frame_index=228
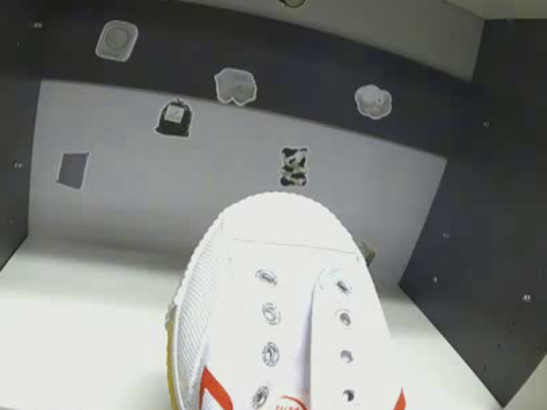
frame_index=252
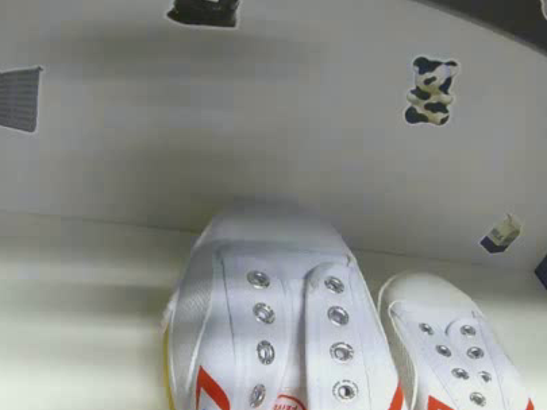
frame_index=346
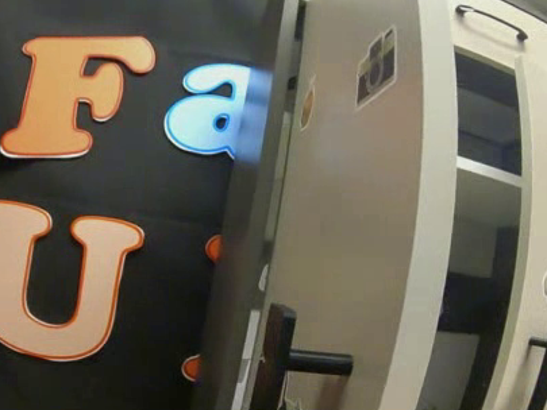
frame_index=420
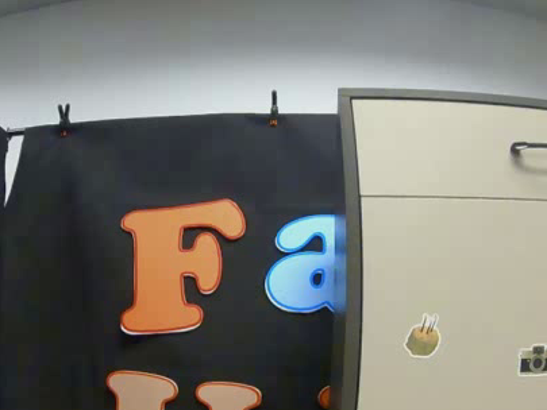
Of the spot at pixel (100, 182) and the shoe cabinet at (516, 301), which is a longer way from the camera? the spot at pixel (100, 182)
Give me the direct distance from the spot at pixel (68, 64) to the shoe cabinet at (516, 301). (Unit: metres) around 2.243 metres
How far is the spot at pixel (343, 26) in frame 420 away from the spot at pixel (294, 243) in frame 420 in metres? around 1.655 metres
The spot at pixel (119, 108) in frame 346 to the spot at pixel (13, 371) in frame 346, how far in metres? around 0.601 metres
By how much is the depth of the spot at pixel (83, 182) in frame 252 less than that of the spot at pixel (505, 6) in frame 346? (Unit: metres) 0.236 metres
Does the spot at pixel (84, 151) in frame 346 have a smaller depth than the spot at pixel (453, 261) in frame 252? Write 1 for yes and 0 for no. 0
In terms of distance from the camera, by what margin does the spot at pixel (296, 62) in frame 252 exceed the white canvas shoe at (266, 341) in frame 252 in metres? around 0.075 metres
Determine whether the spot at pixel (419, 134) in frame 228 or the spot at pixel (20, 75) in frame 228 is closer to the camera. the spot at pixel (20, 75) in frame 228
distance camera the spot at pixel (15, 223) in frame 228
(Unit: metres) around 0.406 metres
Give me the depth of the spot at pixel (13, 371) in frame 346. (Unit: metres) around 0.646 metres
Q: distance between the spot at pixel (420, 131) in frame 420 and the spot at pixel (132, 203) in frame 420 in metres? around 0.660 metres
